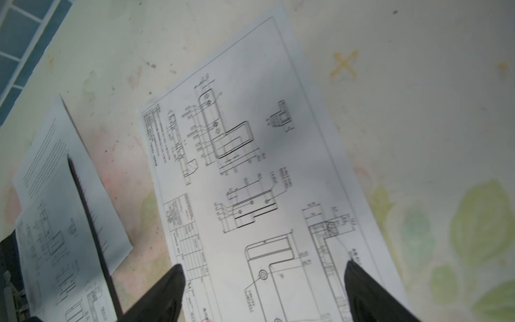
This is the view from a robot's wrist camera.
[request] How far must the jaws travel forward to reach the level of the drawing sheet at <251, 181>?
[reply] It's 8.9 cm.
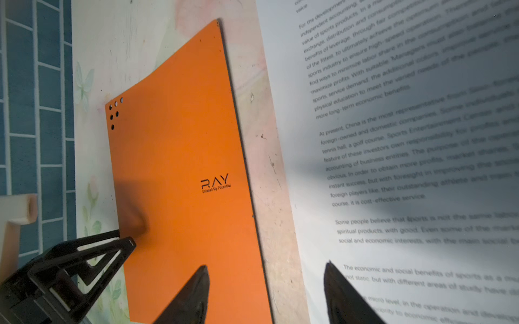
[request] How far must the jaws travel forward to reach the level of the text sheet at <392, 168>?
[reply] It's 4.3 cm.
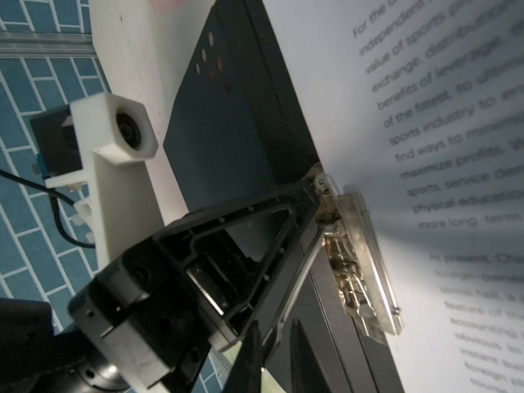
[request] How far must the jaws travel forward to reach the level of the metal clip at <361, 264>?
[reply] It's 2.5 cm.
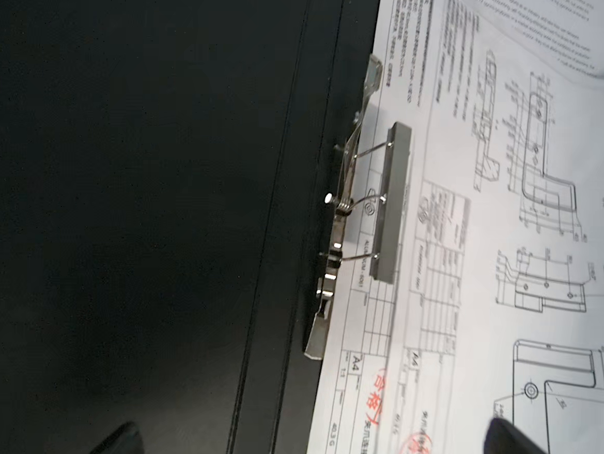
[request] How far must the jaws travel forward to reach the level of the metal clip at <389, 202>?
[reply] It's 8.2 cm.
